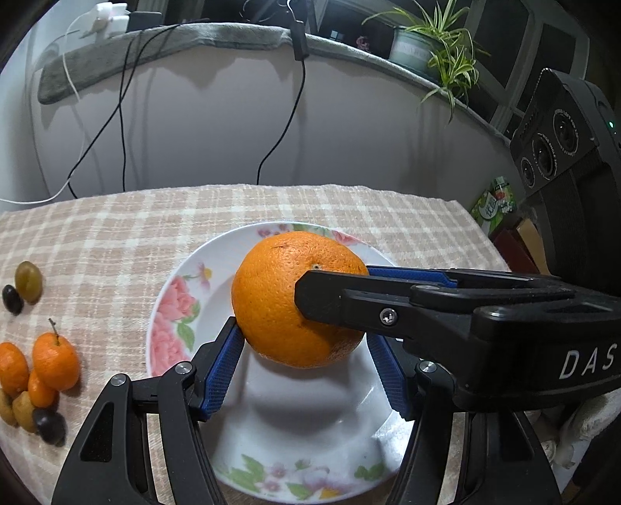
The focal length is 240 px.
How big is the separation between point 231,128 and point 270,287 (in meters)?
0.347

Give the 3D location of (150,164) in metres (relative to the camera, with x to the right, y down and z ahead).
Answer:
(-0.275, -0.165, 0.334)

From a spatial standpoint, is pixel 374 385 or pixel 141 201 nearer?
pixel 374 385

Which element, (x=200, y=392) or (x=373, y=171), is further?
(x=373, y=171)

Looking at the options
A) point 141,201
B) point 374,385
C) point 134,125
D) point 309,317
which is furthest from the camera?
point 134,125

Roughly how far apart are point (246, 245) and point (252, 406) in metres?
0.105

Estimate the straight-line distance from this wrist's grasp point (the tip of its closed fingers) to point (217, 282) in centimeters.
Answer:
6.1

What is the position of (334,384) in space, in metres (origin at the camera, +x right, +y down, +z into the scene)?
(0.018, 0.080, 0.136)

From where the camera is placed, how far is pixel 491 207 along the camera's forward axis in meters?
0.608

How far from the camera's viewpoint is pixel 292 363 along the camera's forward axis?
0.103m

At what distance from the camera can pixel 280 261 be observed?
0.105 meters

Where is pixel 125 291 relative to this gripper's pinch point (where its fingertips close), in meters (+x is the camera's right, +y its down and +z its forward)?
(-0.135, -0.009, 0.011)

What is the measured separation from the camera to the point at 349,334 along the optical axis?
0.102m

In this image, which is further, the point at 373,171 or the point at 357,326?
the point at 373,171

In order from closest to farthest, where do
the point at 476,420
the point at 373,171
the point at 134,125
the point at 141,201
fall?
the point at 476,420
the point at 141,201
the point at 134,125
the point at 373,171

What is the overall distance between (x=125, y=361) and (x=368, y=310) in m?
0.151

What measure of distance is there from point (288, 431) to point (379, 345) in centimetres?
7.2

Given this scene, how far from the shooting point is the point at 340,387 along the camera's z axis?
135 mm

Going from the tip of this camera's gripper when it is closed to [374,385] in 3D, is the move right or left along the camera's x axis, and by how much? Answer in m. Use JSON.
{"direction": "right", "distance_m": 0.046}

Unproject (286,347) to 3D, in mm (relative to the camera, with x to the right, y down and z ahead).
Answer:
(-8, 38, 98)

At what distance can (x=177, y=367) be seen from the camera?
7.4 centimetres

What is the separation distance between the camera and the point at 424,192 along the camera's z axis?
584 mm

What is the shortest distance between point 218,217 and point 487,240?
16.47 inches

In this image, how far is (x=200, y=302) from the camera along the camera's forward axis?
13.2cm

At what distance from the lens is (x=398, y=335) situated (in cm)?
6.3

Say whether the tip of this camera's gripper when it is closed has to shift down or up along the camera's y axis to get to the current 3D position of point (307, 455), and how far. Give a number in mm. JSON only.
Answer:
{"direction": "down", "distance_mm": 67}

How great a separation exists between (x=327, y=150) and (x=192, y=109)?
0.258 meters
